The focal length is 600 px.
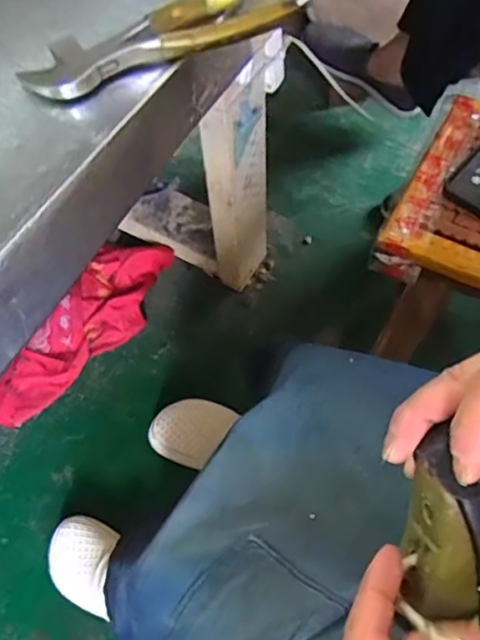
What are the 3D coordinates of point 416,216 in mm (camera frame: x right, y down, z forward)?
(191, -110, 659)

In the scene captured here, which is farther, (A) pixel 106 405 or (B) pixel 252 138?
(A) pixel 106 405

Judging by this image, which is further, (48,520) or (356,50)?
(356,50)

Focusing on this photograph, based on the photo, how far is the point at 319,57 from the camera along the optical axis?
1.337 meters

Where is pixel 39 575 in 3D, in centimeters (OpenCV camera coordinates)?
(-31.2, 40.0, 92.5)

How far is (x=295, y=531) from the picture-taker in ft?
1.514

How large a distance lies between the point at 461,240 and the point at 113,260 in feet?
2.281

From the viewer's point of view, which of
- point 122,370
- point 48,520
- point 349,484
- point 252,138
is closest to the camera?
point 349,484

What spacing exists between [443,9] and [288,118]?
0.513m

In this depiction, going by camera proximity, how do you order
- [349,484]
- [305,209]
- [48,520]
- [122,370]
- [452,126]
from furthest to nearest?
[305,209], [122,370], [48,520], [452,126], [349,484]

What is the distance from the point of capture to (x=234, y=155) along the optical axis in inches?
33.08

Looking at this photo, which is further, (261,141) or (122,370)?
(122,370)

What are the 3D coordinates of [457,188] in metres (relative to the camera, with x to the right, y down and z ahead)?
(0.234, -0.139, 0.655)

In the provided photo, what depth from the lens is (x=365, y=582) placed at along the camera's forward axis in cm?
26.8

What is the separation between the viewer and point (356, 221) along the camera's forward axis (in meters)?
1.242

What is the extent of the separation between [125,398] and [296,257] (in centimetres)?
44.3

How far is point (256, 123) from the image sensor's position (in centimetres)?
86.0

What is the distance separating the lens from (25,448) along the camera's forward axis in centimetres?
103.5

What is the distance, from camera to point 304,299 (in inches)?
44.38

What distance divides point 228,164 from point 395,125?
0.632 metres

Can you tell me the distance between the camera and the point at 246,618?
15.77 inches

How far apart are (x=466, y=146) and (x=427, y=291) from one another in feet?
0.563

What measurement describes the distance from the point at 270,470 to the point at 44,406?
2.234 feet
